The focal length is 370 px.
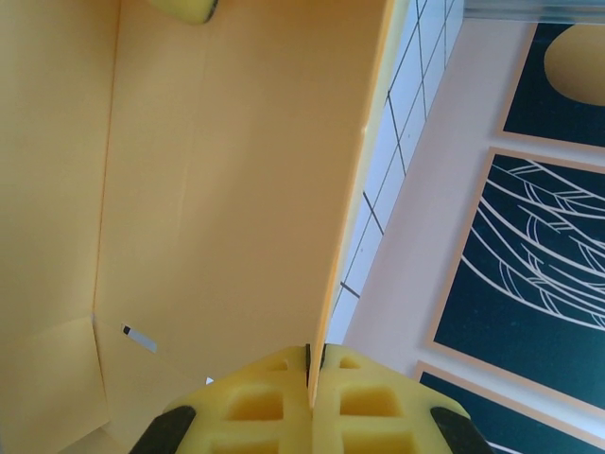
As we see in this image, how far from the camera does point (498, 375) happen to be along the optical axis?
0.490m

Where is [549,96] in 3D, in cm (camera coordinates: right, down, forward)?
(39.1, -21.1, 58.3)

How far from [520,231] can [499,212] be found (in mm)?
39

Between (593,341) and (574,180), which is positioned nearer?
(593,341)

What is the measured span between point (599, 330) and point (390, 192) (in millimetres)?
317

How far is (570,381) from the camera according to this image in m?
0.464

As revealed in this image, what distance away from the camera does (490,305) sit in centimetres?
51.9

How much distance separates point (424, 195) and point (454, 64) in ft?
0.825

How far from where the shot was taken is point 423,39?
45.1 cm

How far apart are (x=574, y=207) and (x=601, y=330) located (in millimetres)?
169

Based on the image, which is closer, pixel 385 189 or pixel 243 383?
pixel 243 383

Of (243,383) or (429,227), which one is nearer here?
(243,383)

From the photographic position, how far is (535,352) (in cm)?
48.5

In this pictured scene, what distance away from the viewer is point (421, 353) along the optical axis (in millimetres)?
527

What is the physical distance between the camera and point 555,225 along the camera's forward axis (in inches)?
20.63

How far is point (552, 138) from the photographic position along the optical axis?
56.3cm

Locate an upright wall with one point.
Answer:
(236,189)

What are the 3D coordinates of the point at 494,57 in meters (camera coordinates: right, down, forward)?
(0.330, -0.297, 0.633)
